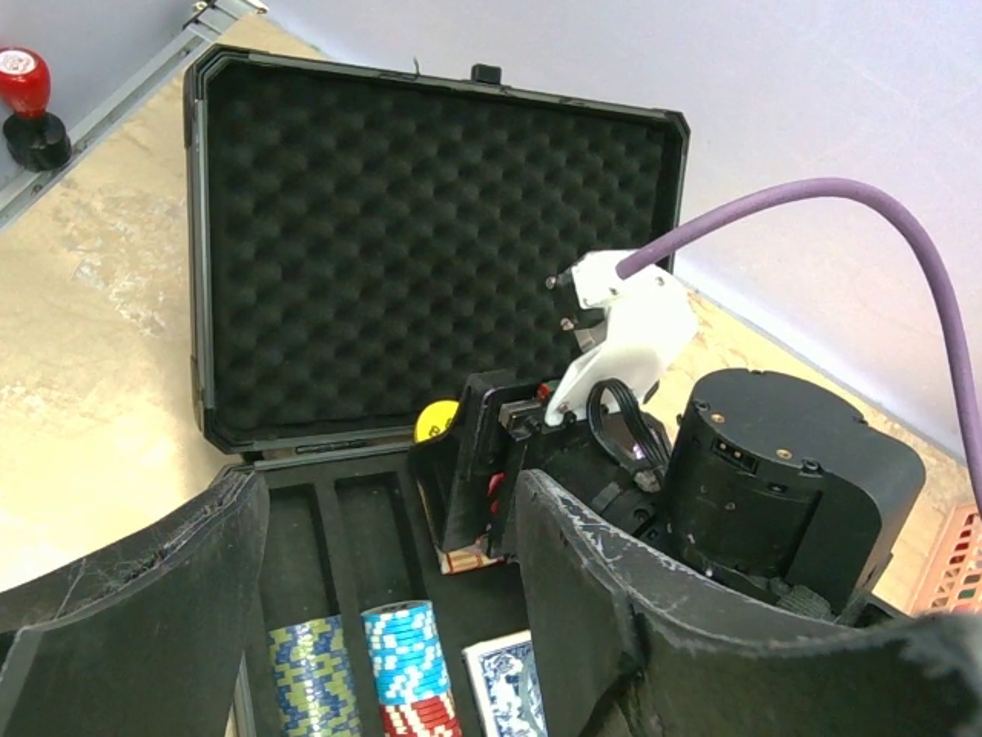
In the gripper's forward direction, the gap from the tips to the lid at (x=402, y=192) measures 0.267 metres.
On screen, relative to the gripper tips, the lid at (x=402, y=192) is higher.
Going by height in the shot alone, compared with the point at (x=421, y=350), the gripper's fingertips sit lower.
